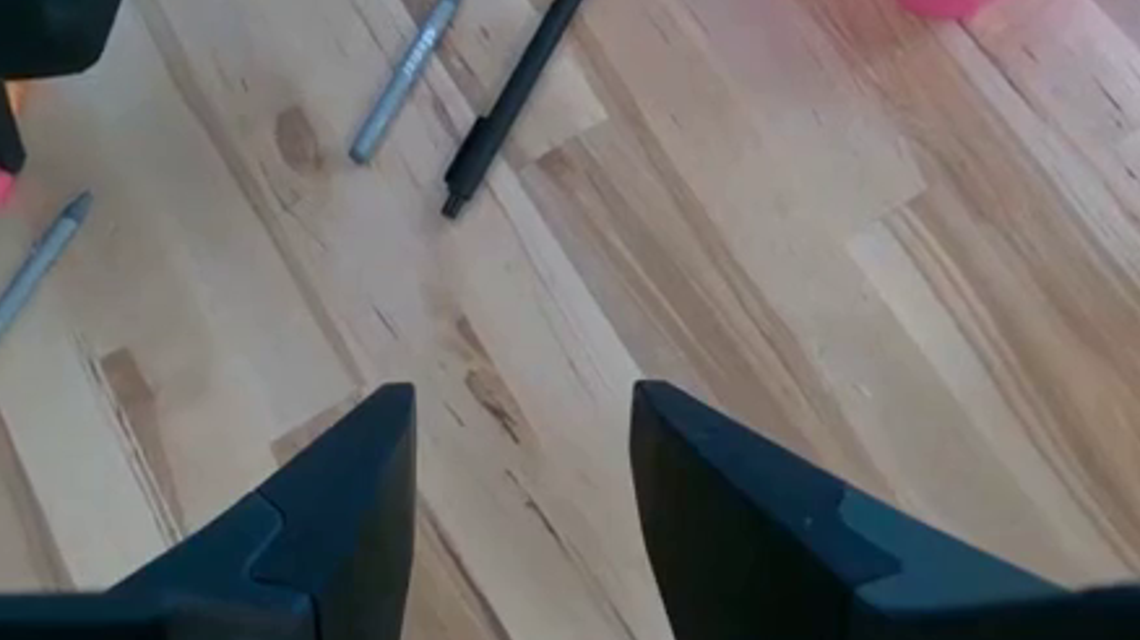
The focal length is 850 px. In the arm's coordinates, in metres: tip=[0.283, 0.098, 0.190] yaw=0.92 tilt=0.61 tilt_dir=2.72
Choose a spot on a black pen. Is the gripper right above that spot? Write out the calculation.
Black pen: at (485, 136)
Going straight down, the gripper lands at: (574, 454)
Offset right in the picture: about -0.029 m
Offset up in the picture: about 0.121 m
Picture right, in the arm's axes = (cos(yaw), sin(yaw)) = (cos(0.92), sin(0.92)) = (0.606, 0.796)
Picture up, in the arm's axes = (-sin(yaw), cos(yaw)) = (-0.796, 0.606)
Move = offset right * picture right + offset up * picture up = -0.029 * (0.606, 0.796) + 0.121 * (-0.796, 0.606) = (-0.114, 0.050) m
Target = tip + move = (0.283, 0.098) + (-0.114, 0.050) = (0.169, 0.148) m
Length of the move = sqrt((-0.114)^2 + 0.050^2) = 0.124 m
Lined up (within 0.02 m)? 0.124 >= 0.02, so no
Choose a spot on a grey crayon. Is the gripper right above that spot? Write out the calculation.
Grey crayon: at (48, 253)
Going straight down, the gripper lands at: (574, 454)
Offset right in the picture: about -0.208 m
Offset up in the picture: about 0.079 m
Picture right, in the arm's axes = (cos(yaw), sin(yaw)) = (cos(0.92), sin(0.92)) = (0.606, 0.796)
Picture up, in the arm's axes = (-sin(yaw), cos(yaw)) = (-0.796, 0.606)
Move = offset right * picture right + offset up * picture up = -0.208 * (0.606, 0.796) + 0.079 * (-0.796, 0.606) = (-0.189, -0.118) m
Target = tip + move = (0.283, 0.098) + (-0.189, -0.118) = (0.094, -0.020) m
Length of the move = sqrt((-0.189)^2 + (-0.118)^2) = 0.223 m
Lined up (within 0.02 m)? 0.223 >= 0.02, so no
